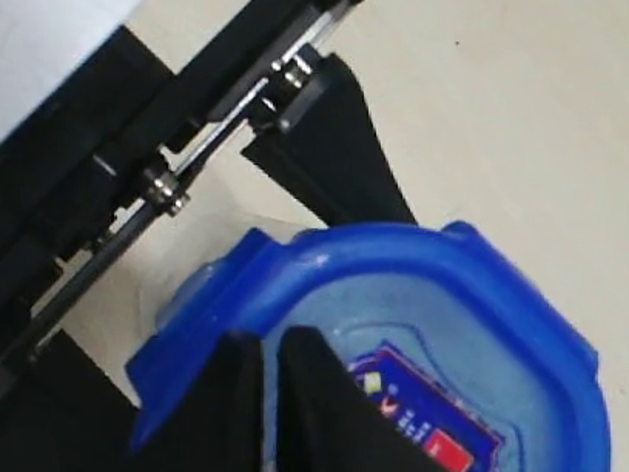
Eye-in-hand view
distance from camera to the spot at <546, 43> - 36.7 centimetres.
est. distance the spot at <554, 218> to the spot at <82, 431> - 24.4 centimetres.
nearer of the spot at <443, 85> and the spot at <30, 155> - The spot at <30, 155>.
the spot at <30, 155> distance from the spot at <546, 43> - 28.1 centimetres.
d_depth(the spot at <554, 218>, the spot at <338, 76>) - 16.7 centimetres.
